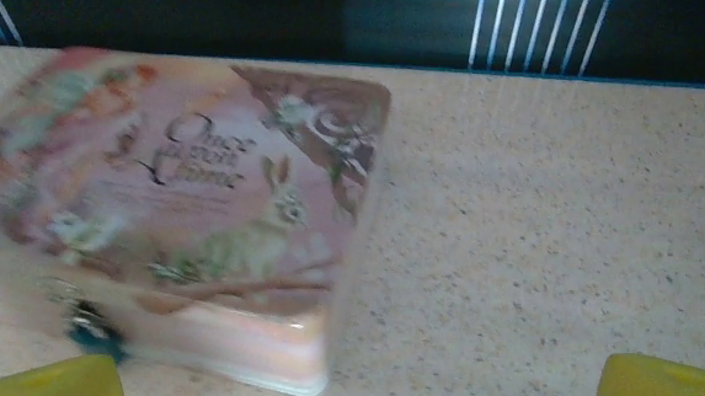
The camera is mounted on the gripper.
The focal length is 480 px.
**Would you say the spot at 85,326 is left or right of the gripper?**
Left.

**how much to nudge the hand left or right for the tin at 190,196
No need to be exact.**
Left 8 centimetres.

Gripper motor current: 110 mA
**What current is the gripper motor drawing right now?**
The gripper motor is drawing 110 mA.

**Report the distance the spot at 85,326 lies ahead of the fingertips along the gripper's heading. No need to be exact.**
~12 centimetres.

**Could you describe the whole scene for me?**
A box-like item with rounded corners and a pastel picture of a rabbit on top sits on a pale speckled surface, with something small and dark hanging at its front. Behind it is a dark area with some light slanted stripes. Two yellow tips poke in at the bottom corners, and the picture is rather blurry.

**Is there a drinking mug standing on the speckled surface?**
No, there's no mug.

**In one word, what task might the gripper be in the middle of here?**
Reaching

